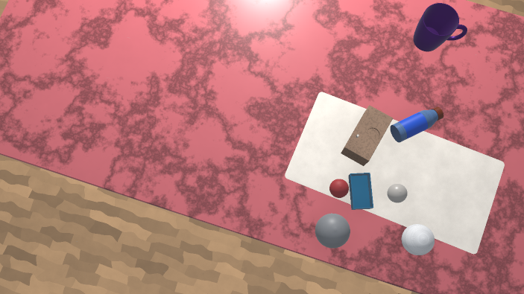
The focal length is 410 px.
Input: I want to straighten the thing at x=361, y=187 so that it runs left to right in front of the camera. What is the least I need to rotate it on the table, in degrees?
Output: approx. 87 degrees
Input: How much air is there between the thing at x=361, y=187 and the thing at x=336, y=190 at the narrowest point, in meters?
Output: approx. 0.006 m
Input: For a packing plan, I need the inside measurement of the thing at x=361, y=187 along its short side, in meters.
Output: approx. 0.041 m
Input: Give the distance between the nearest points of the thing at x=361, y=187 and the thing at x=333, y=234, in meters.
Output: approx. 0.034 m
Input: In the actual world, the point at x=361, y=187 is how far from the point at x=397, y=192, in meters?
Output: approx. 0.082 m
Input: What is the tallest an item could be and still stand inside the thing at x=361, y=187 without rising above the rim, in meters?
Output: approx. 0.021 m
